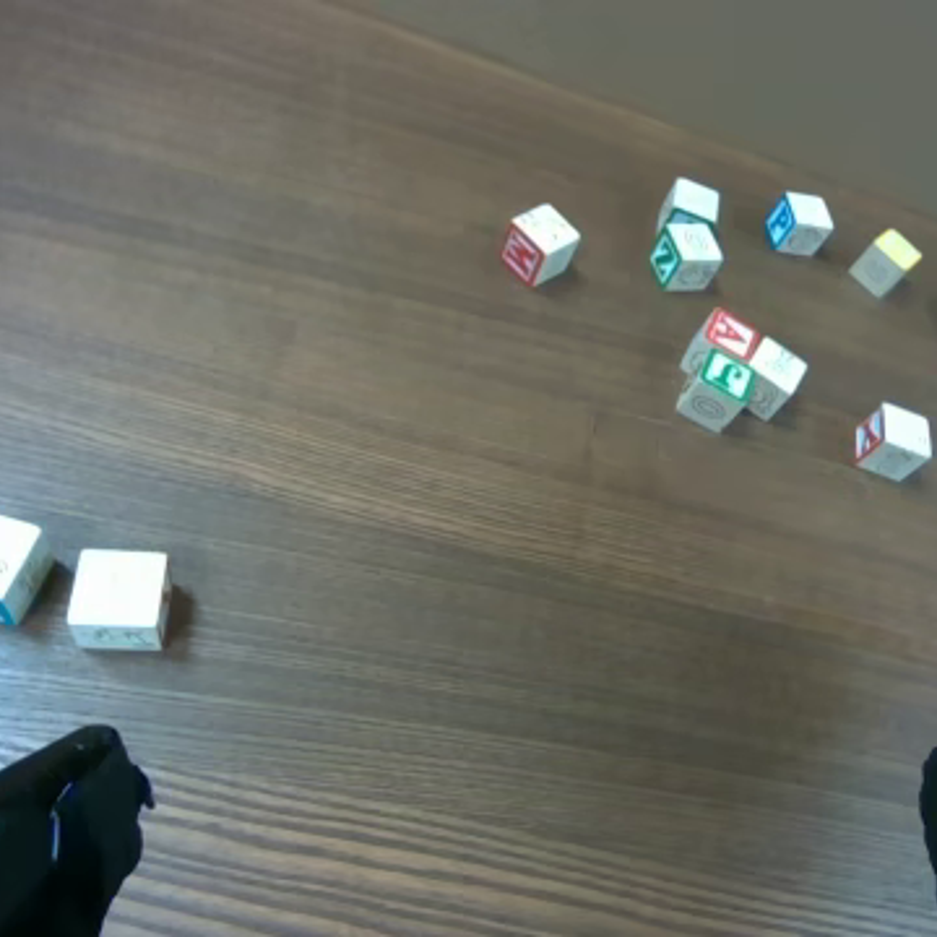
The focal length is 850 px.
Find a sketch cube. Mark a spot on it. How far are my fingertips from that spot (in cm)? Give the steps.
Where the fingertips would meet: at (539, 769), depth ≈ 9.5 cm
Sketch cube: at (542, 243), depth ≈ 47.3 cm
Ahead = object depth − fingertip depth = 47.3 − 9.5 = 37.8 cm
Right of the fingertips ≈ -0.2 cm
Down from the fingertips ≈ -16.1 cm
Straight-line distance = √(ahead² + right² + down²) = √(37.8² + (-0.2)² + (-16.1)²) = 41.1 cm
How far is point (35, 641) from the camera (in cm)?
32.0
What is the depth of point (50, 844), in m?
0.079
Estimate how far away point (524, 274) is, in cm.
48.9
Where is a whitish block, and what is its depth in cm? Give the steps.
Position in the image: (121, 581)
Opposite edges: (119, 553), (119, 649)
Apparent span = 649 − 553 = 96 px
Actual span ≈ 3.7 cm
Depth = focal length × actual span ÷ apparent span = 850 × 3.7 ÷ 96 = 32.8 cm
